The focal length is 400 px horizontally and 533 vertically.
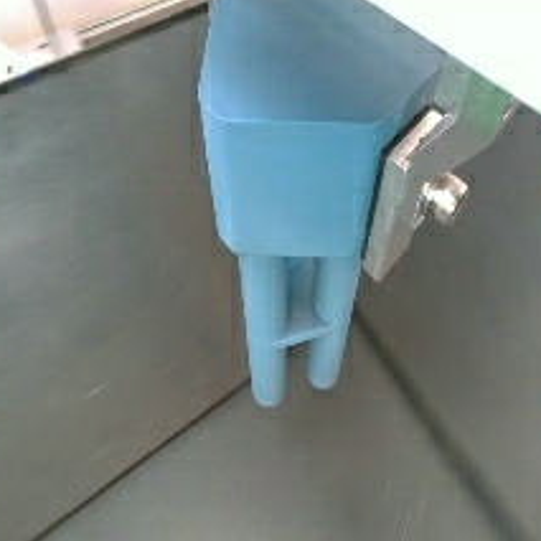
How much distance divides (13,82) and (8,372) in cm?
14.2

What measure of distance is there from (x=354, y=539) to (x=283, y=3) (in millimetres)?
250

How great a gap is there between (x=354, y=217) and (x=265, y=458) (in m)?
0.198

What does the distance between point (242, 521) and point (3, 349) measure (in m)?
0.179

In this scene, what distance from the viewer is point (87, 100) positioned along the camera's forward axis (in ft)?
0.882

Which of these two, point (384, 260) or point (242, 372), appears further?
point (242, 372)

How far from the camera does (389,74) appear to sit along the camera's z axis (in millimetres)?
120

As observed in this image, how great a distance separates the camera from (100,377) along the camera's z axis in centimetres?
28.1

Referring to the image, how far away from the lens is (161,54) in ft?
0.929

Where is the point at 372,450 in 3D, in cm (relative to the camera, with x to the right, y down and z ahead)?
(7.6, 10.1, 29.6)

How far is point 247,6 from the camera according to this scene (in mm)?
133

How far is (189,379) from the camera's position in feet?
0.997

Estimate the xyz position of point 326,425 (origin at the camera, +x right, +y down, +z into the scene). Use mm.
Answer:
(43, 90, 307)

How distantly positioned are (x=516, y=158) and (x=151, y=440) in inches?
11.93

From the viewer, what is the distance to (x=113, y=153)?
0.905 feet

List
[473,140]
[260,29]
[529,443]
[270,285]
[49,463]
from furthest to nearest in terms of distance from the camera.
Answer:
1. [49,463]
2. [529,443]
3. [270,285]
4. [260,29]
5. [473,140]

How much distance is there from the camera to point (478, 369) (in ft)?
0.908

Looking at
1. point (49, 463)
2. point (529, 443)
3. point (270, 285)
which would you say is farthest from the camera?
point (49, 463)

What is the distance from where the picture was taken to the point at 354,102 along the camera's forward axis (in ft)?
0.393

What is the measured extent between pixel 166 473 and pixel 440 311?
0.224 meters

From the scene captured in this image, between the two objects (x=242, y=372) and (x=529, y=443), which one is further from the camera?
(x=242, y=372)

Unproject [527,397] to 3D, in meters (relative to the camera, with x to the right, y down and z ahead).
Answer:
(0.170, 0.063, 0.257)

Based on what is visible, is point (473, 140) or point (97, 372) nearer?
point (473, 140)
